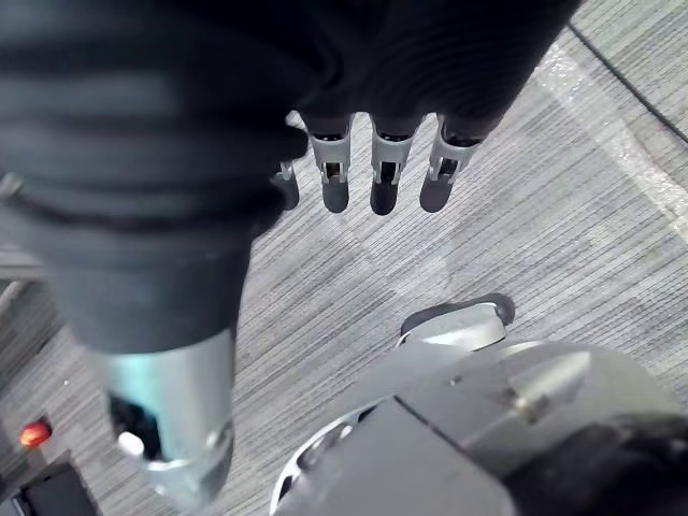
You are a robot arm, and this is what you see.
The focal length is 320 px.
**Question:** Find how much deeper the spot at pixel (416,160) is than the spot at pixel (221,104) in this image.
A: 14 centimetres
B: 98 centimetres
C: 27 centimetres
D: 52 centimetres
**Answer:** D

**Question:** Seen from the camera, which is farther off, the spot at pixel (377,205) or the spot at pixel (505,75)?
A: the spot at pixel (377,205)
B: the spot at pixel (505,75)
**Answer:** A

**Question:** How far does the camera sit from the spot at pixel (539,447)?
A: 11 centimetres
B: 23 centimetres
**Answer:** A

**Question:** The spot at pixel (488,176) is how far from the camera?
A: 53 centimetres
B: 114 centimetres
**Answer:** A

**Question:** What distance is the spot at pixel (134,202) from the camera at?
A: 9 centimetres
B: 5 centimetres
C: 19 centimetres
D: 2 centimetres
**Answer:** B

